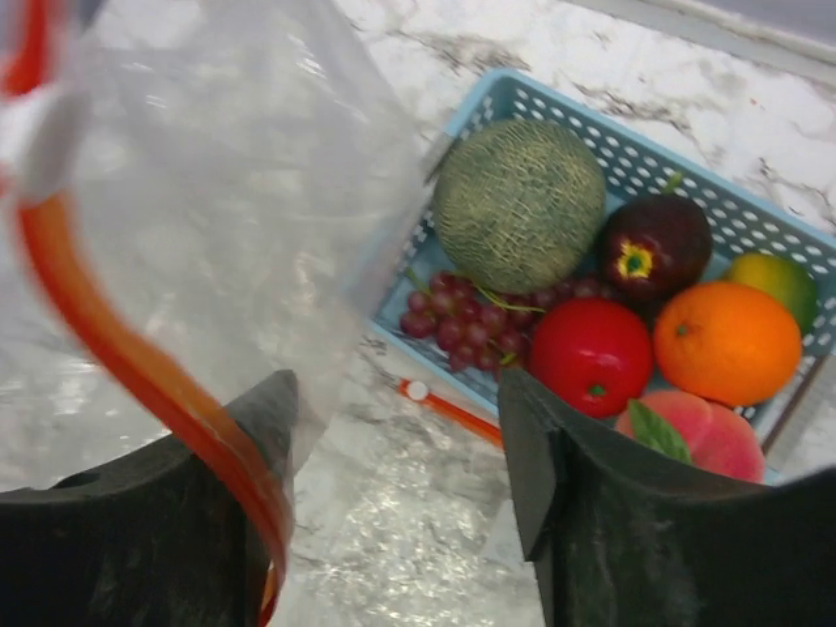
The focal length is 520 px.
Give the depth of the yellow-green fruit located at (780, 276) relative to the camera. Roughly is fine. 334 mm.
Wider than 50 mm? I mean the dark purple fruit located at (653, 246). Yes.
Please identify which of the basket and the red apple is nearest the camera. The red apple.
